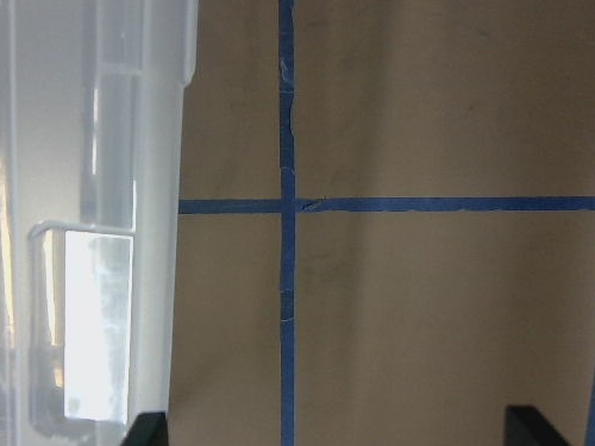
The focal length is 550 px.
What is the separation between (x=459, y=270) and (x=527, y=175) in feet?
0.27

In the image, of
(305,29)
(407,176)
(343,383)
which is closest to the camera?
(305,29)

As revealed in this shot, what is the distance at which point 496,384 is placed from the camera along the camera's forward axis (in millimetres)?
423

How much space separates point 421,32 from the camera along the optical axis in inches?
14.47

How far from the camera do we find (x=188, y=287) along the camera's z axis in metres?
0.39

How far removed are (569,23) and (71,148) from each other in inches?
13.32

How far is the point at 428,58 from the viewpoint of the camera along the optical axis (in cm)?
37.1

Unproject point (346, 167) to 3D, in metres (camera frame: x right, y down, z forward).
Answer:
(0.034, -0.039, 0.383)

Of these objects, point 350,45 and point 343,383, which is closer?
point 350,45

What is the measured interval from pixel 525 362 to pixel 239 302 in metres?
0.22

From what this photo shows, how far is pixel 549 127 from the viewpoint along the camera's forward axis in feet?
1.26

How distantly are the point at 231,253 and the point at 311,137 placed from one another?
0.10 m

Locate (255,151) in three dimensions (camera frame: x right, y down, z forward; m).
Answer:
(-0.029, -0.049, 0.378)

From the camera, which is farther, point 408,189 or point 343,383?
point 343,383

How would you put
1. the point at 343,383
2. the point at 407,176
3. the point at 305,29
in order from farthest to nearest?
the point at 343,383
the point at 407,176
the point at 305,29

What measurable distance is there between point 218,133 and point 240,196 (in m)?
0.05

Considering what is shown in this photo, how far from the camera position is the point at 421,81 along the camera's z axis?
14.73 inches

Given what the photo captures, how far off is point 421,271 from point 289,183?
11.5cm

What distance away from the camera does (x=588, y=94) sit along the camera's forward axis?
15.03 inches

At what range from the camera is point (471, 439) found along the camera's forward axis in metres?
0.43

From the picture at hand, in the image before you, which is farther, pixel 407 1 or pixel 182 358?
pixel 182 358

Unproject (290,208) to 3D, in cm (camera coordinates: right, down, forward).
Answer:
(-0.5, -1.0, 38.7)

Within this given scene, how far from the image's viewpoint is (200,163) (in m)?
0.38
